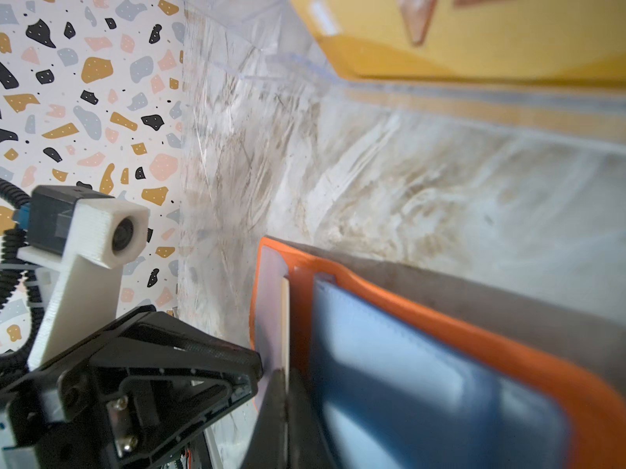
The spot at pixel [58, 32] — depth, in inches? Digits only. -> 17.7
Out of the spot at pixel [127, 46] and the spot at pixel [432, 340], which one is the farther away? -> spot at pixel [127, 46]
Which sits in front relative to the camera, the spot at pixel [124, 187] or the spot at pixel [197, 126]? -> spot at pixel [197, 126]
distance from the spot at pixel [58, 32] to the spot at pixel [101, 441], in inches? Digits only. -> 26.7
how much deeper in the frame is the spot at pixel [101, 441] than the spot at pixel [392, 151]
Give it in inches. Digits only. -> 1.4
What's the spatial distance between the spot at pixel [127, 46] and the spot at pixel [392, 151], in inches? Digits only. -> 26.9
